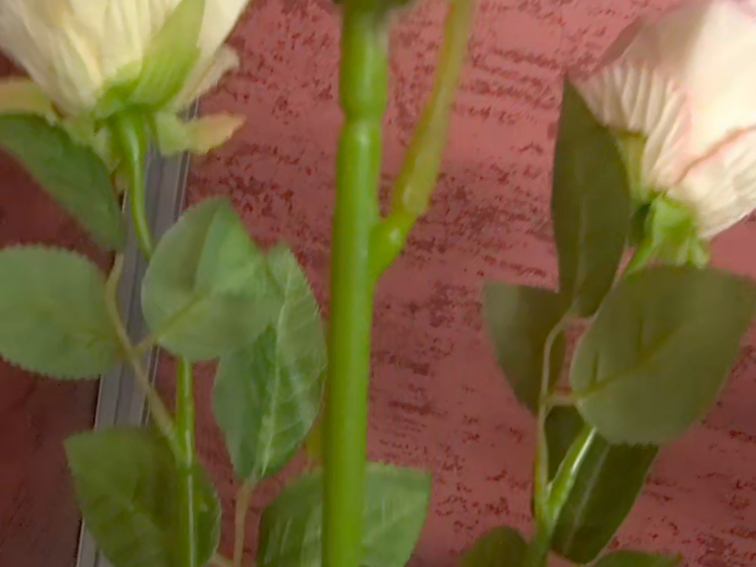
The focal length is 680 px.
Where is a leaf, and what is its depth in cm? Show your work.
Location: (27, 297)
Endpoints: (14, 247), (36, 372)
Span in pixels = sqrt((36 - 14)^2 + (372 - 247)^2) = 127 px
True span ≈ 3.3 cm
Depth = focal length * true span / span in pixels = 680 * 3.3 / 127 = 17.7 cm
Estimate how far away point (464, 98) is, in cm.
40.1
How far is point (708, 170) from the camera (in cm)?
17.7
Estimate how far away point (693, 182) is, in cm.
17.8
